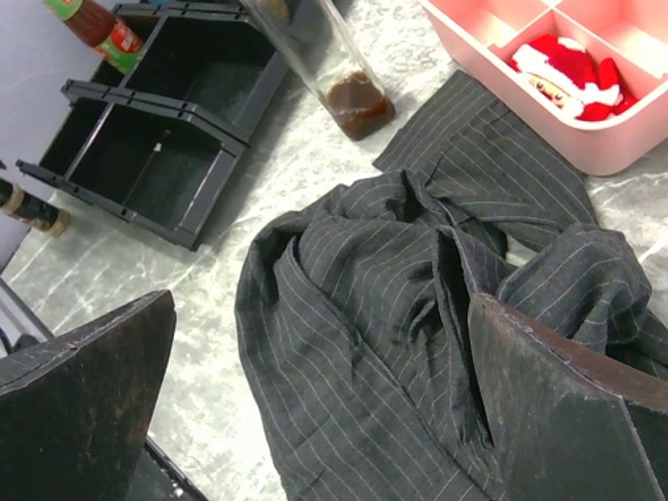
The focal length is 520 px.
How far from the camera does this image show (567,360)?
92mm

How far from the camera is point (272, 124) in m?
0.567

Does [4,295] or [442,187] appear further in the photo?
[4,295]

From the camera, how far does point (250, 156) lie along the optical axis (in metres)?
0.564

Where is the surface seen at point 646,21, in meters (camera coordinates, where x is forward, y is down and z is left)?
(0.390, -0.176, -0.240)

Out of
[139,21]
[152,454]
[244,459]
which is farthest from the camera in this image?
[139,21]

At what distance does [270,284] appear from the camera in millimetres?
442

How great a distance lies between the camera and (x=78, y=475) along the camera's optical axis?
0.098 meters

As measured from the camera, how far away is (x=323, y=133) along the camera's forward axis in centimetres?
52.6

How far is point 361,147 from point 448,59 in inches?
4.57

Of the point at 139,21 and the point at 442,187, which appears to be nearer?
the point at 442,187

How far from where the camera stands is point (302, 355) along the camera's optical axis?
0.399 m

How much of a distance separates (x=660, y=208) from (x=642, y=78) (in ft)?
0.294

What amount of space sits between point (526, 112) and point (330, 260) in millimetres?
186

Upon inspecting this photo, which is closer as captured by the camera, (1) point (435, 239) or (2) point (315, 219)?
(1) point (435, 239)

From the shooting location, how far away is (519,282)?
26.6 cm

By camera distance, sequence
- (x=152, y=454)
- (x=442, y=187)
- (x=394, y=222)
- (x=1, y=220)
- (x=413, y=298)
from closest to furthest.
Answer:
(x=413, y=298) → (x=394, y=222) → (x=442, y=187) → (x=152, y=454) → (x=1, y=220)

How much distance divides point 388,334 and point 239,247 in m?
0.208

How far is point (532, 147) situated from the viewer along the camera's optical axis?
40.5 centimetres

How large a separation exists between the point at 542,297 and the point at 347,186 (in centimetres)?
21.8

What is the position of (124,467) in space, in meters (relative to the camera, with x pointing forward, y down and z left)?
(0.118, 0.049, 0.048)

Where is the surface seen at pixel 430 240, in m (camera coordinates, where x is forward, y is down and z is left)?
(0.365, -0.007, -0.068)

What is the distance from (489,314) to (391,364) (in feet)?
0.845
